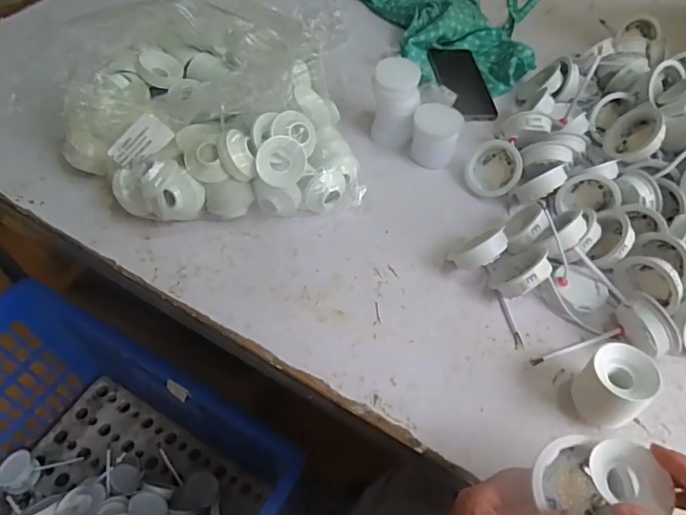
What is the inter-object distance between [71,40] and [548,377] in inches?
26.47

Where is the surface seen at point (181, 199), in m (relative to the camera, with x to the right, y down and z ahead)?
(-0.181, -0.065, 0.553)

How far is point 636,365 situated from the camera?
44.2 cm

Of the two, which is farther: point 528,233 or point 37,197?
point 37,197

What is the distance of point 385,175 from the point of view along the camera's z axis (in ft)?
2.178

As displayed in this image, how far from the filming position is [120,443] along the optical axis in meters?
1.102

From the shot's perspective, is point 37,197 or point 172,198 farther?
point 37,197

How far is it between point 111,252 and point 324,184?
0.257 meters

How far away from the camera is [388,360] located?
1.659 ft

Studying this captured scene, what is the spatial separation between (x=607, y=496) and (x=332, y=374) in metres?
0.256

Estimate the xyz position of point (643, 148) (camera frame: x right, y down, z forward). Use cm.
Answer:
(36.9, -13.4, 59.5)

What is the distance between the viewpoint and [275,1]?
0.861 meters

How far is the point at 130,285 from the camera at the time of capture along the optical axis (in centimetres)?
56.0

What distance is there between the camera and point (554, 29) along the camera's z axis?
2.938ft

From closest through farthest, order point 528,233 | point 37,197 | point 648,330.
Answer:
point 648,330 < point 528,233 < point 37,197

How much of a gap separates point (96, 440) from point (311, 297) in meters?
0.858

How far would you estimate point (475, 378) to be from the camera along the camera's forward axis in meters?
0.498

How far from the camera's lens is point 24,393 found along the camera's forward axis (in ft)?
3.353

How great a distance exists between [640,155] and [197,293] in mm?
557

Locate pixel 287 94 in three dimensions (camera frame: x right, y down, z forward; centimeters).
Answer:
(-6.4, -19.0, 57.3)

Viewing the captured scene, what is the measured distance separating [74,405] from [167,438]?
9.35 inches

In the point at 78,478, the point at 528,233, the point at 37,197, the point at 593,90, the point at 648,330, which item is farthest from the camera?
the point at 78,478

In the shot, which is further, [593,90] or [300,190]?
[593,90]
